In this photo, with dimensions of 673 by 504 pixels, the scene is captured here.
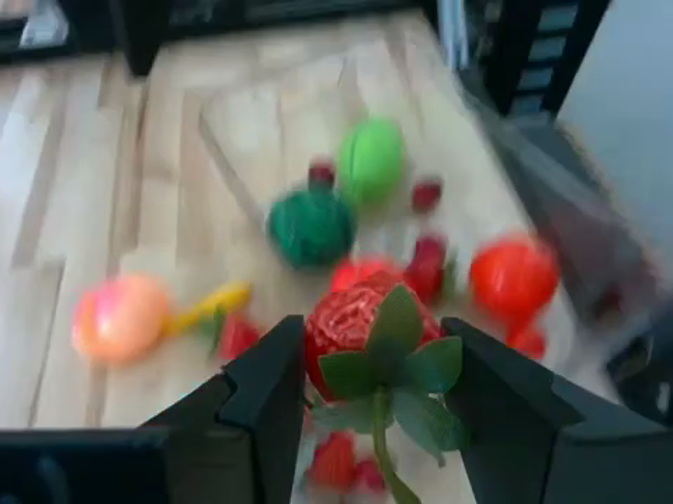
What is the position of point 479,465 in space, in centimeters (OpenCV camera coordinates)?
(2.6, 3.9, 8.3)

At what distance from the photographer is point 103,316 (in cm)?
28.0

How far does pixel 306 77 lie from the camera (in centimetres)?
47.2

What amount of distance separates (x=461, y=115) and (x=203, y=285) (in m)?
0.281

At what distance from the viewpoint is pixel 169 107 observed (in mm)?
452

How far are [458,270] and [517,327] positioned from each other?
66mm

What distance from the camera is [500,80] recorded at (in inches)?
24.42

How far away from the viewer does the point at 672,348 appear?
244 mm

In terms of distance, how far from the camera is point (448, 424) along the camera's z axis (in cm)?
9.0

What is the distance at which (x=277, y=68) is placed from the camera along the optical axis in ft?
1.585

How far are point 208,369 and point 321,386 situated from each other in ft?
0.741

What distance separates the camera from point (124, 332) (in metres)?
0.280

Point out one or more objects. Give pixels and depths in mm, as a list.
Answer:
- red toy strawberry [360, 326]: 92 mm

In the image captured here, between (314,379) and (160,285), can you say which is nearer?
(314,379)

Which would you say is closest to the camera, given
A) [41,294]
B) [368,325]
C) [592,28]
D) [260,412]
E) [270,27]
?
[260,412]

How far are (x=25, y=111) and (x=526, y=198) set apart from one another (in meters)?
0.488

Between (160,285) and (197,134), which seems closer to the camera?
(160,285)

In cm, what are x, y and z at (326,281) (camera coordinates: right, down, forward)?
(-0.7, 2.2, 33.4)
